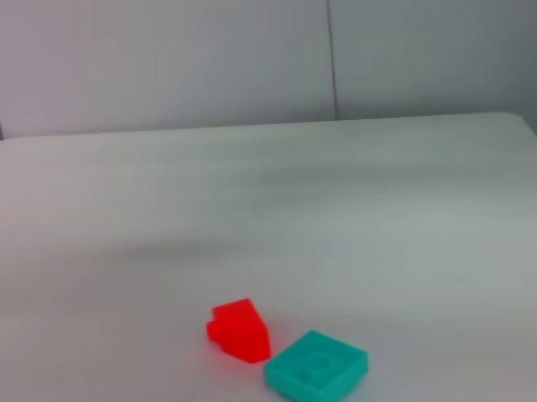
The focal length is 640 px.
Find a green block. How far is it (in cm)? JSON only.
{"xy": [318, 368], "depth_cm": 26.4}
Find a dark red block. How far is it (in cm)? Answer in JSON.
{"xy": [237, 326], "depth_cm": 29.8}
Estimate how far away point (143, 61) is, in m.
0.729
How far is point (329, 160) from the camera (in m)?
0.573
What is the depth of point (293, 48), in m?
0.721
